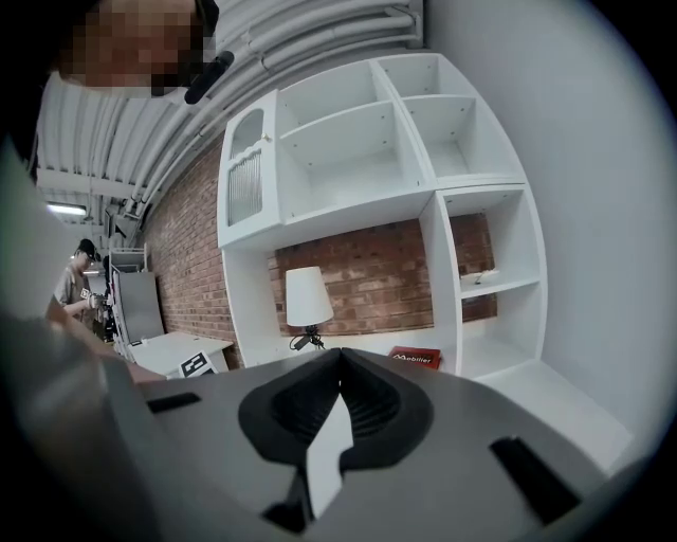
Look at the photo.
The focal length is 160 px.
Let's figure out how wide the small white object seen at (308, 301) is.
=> That'd be about 13.0 cm.
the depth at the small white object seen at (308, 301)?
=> I'd say 46.6 cm.
